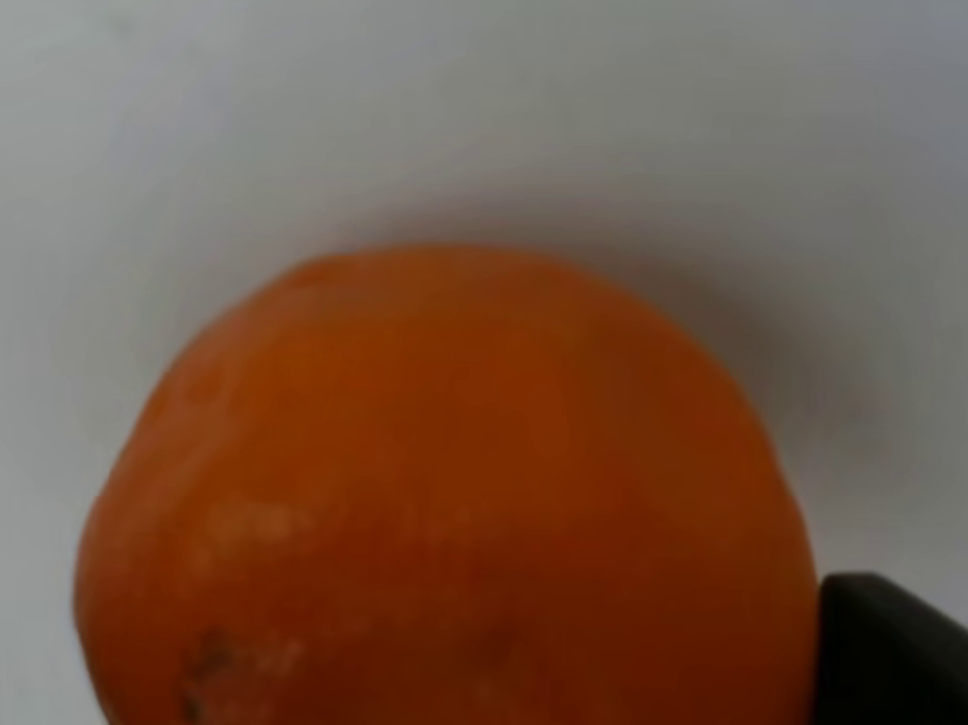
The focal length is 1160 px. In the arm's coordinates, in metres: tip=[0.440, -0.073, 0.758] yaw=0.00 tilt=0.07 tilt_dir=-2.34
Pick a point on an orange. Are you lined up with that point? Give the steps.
Orange: at (445, 534)
Where the gripper would land: (400, 439)
Offset right in the image ≈ 0.004 m
Offset up in the image ≈ 0.026 m (measured in the arm's xy plane; from this camera angle, the point appears below the landing spot)
Image right, in the arm's axes = (cos(yaw), sin(yaw)) = (cos(0.00), sin(0.00)) = (1.000, 0.000)
Image up, in the arm's axes = (-sin(yaw), cos(yaw)) = (0.000, 1.000)
Move = offset right · image right + offset up · image up = 0.004 · (1.000, 0.000) + 0.026 · (0.000, 1.000) = (0.004, 0.026) m
Goal = tip + move = (0.440, -0.073) + (0.004, 0.026) = (0.444, -0.047) m
Distance to move = √(0.004² + 0.026²) = 0.026 m
Lined up (within 0.02 m)? 0.026 ≥ 0.02, so no
